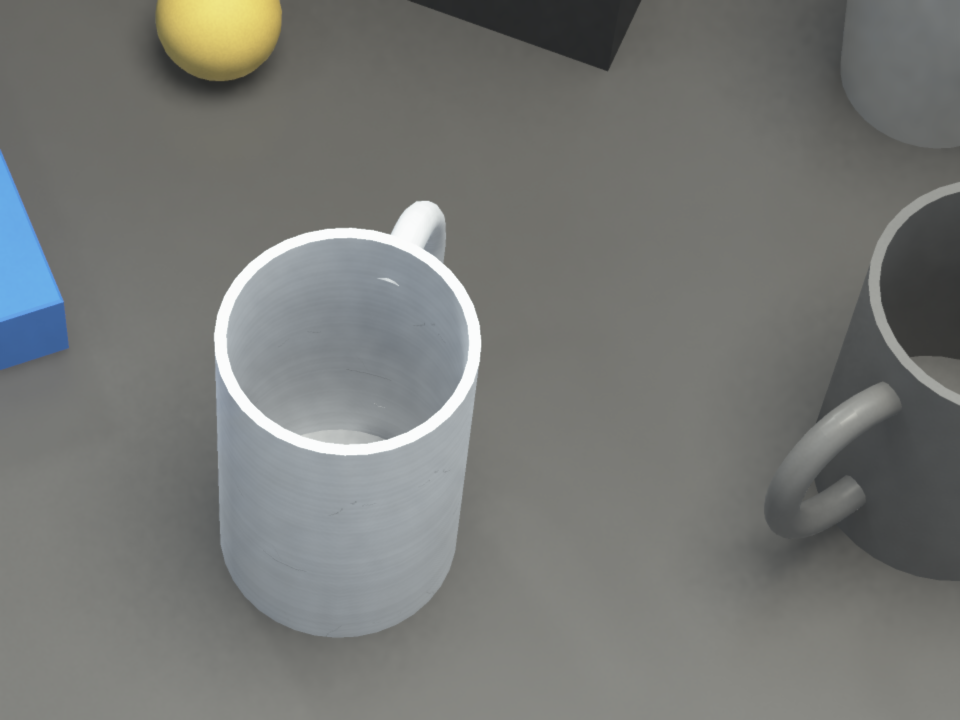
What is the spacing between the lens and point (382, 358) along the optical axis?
78.8cm

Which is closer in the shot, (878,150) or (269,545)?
(269,545)

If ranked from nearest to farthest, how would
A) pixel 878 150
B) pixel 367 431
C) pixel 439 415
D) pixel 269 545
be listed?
pixel 439 415, pixel 269 545, pixel 367 431, pixel 878 150

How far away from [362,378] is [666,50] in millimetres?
181

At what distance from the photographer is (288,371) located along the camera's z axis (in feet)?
2.589

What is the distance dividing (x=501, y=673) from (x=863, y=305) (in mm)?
146

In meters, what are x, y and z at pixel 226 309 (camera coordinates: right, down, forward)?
(-0.066, -0.013, 0.725)

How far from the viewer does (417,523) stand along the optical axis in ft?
2.463

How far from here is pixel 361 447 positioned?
0.706m

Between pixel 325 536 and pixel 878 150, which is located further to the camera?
pixel 878 150

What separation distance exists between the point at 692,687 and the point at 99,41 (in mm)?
287

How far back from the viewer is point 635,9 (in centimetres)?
91.7

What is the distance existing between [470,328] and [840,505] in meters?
0.137

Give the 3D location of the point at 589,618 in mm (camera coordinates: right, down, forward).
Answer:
(32, 74, 804)

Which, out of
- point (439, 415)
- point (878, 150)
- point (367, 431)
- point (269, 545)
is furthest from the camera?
point (878, 150)

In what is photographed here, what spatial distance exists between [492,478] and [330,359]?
6.7cm

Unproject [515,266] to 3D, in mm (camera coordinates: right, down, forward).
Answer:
(11, -29, 865)

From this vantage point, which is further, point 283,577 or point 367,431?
point 367,431

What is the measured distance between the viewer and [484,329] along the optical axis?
0.852 metres

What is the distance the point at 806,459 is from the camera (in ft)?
2.465

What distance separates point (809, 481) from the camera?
29.77 inches

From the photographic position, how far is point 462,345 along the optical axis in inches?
29.12

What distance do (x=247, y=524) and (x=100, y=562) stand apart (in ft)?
0.210
